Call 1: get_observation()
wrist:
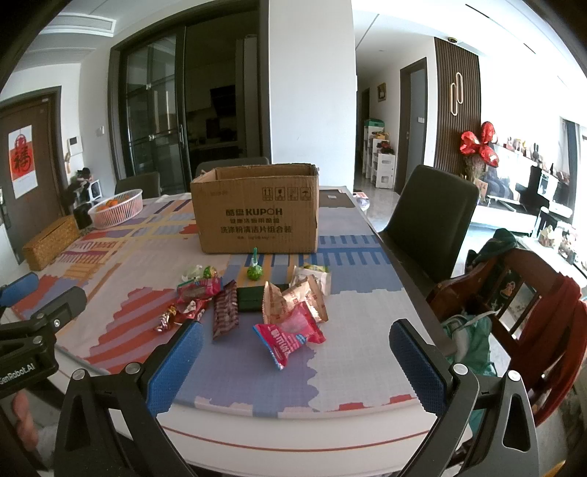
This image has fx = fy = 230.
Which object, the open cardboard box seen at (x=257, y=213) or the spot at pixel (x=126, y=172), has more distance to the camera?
the spot at pixel (x=126, y=172)

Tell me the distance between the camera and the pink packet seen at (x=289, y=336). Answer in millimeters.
about 235 mm

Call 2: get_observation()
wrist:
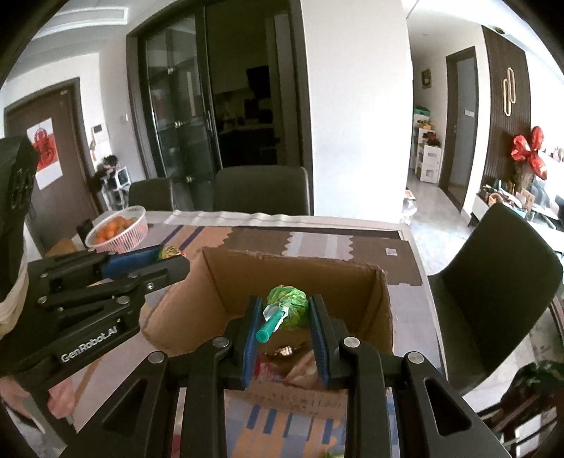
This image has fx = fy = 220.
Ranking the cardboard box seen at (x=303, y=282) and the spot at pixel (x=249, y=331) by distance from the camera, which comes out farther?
the cardboard box seen at (x=303, y=282)

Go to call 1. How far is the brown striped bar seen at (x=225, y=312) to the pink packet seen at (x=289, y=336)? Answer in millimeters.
about 102 mm

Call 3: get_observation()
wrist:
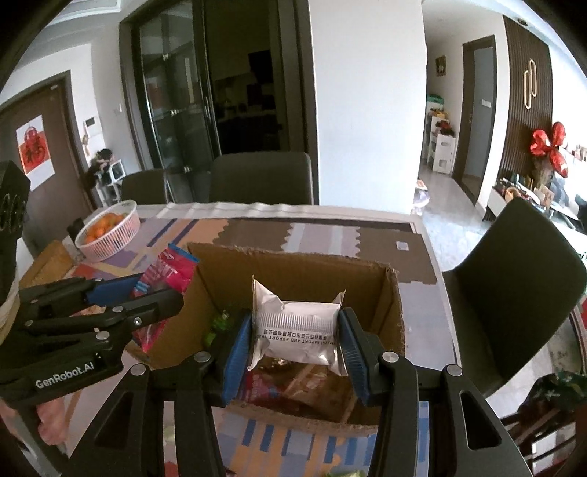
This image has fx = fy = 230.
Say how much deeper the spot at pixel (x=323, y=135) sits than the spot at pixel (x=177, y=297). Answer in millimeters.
about 1007 mm

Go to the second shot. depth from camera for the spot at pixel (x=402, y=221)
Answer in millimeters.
about 1693 mm

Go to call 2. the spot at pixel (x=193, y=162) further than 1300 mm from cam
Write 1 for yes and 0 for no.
1

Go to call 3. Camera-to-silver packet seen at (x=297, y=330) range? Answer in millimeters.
about 108 mm

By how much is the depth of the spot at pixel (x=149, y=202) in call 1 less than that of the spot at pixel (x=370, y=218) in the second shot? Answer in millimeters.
555 mm

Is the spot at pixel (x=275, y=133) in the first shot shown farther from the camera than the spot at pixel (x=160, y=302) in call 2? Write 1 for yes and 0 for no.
1

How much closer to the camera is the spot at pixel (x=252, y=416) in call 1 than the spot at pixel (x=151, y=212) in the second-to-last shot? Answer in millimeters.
613 mm

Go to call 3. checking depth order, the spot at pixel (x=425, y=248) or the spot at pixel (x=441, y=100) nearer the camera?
the spot at pixel (x=425, y=248)

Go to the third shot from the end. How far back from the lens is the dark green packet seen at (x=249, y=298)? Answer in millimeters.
about 320 mm

